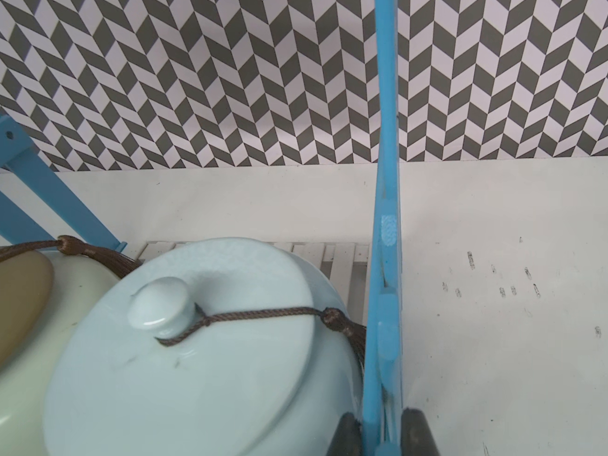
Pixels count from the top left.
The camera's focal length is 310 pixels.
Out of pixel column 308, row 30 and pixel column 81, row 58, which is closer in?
pixel column 308, row 30
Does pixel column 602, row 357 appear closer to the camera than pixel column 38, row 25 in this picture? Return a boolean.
true
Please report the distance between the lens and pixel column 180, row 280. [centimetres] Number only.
13.6
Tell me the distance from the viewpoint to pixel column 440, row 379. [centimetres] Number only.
22.3
